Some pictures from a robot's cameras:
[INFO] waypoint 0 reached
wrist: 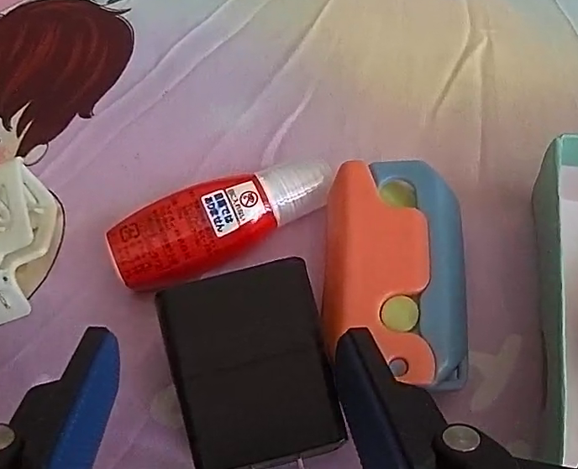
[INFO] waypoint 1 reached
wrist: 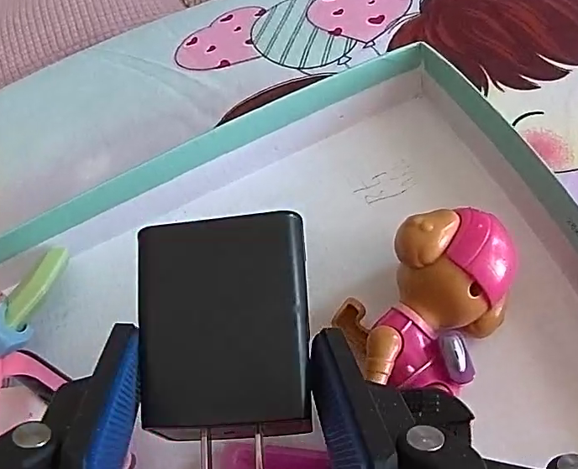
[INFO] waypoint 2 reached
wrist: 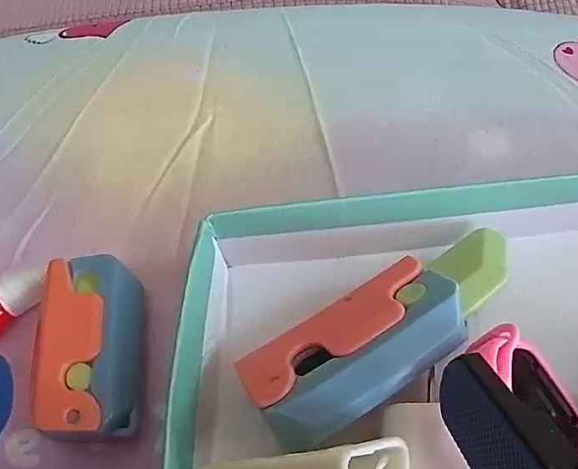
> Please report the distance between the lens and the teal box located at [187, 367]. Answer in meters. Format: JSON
{"value_m": 0.149}
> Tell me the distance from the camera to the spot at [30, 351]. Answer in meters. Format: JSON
{"value_m": 0.183}
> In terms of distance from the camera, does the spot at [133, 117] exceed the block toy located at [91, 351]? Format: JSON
{"value": true}
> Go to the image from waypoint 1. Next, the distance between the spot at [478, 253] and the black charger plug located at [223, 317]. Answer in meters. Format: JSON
{"value_m": 0.078}
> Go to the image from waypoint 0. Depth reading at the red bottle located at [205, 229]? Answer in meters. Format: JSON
{"value_m": 0.153}
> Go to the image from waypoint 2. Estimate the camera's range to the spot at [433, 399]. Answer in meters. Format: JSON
{"value_m": 0.140}
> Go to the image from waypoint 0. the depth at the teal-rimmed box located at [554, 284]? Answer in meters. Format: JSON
{"value_m": 0.126}
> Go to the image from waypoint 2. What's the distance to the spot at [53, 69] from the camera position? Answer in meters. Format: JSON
{"value_m": 0.290}
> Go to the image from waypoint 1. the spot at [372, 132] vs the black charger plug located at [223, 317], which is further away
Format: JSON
{"value": "spot at [372, 132]"}
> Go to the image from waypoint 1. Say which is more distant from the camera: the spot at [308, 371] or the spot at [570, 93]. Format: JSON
{"value": "spot at [570, 93]"}
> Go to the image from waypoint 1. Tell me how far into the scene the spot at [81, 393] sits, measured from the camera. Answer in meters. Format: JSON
{"value_m": 0.091}
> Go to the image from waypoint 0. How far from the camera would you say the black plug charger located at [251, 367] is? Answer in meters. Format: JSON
{"value_m": 0.122}
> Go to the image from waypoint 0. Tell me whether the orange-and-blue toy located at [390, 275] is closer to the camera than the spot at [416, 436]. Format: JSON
{"value": false}
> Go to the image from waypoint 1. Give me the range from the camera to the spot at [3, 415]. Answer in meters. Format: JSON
{"value_m": 0.158}
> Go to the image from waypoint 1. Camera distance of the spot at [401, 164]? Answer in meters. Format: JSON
{"value_m": 0.213}
